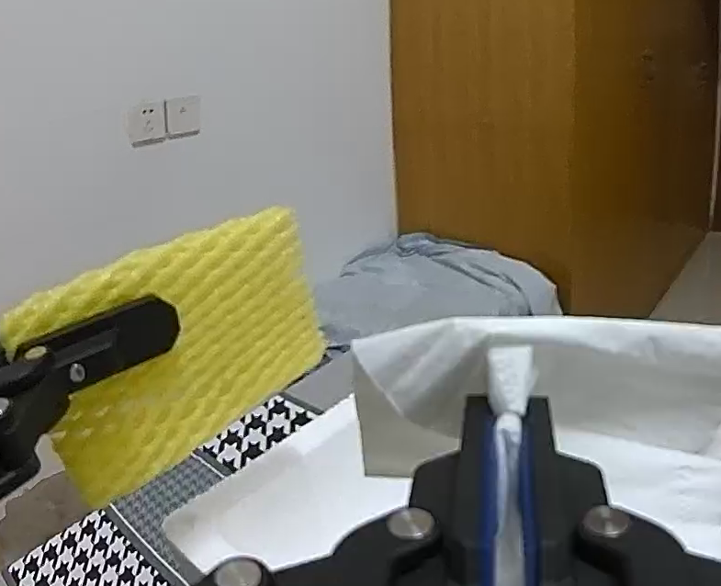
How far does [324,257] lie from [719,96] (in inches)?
115.26

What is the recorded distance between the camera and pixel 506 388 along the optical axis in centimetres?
10.7

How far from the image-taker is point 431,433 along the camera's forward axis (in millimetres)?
128

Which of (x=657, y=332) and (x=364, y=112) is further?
(x=364, y=112)

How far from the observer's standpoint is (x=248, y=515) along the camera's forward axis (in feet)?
0.73

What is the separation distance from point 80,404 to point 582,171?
141.4cm

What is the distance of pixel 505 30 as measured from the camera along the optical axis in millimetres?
1293

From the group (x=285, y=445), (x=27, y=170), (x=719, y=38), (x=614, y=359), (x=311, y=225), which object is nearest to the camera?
(x=614, y=359)

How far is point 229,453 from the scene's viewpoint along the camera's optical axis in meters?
0.53

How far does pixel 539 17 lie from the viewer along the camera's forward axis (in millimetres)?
1220

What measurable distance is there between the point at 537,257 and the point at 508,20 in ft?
2.10

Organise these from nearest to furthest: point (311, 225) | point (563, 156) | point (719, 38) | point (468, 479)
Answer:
point (468, 479), point (563, 156), point (311, 225), point (719, 38)

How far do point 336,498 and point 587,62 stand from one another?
1362mm

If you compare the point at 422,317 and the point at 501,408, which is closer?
the point at 501,408

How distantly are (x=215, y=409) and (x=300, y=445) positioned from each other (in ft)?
0.28

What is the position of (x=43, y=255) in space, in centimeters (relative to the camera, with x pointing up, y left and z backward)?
(6.2, 63.5, -98.3)

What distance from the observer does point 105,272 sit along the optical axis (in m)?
0.16

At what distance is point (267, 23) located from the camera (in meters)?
1.24

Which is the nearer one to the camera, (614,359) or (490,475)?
(490,475)

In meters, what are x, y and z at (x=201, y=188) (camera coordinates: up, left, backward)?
(0.226, 0.367, -1.228)

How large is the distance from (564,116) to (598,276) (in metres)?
0.56

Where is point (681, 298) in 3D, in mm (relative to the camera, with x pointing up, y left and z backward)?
(-39, -1492, -2339)

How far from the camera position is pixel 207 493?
23.5 centimetres
